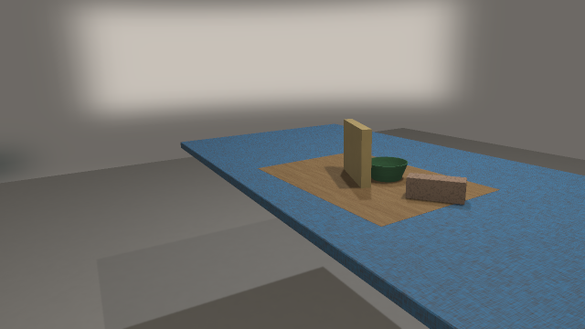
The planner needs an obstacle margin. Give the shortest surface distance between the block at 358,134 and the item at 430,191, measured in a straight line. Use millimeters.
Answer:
104 mm
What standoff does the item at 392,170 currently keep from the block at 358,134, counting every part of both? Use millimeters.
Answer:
10 mm
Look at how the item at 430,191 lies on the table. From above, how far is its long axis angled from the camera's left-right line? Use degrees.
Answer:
25 degrees
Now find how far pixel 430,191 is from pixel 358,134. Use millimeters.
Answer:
244 mm
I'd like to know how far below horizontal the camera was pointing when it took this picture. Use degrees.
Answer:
14 degrees
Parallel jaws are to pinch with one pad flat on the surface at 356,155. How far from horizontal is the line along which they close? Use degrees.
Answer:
0 degrees
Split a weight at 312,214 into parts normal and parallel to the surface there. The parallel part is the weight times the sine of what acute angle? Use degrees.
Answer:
0 degrees
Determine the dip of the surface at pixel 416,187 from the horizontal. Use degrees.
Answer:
90 degrees
